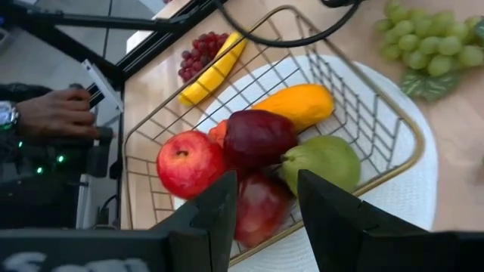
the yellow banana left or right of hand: left
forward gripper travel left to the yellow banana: 35.6 centimeters
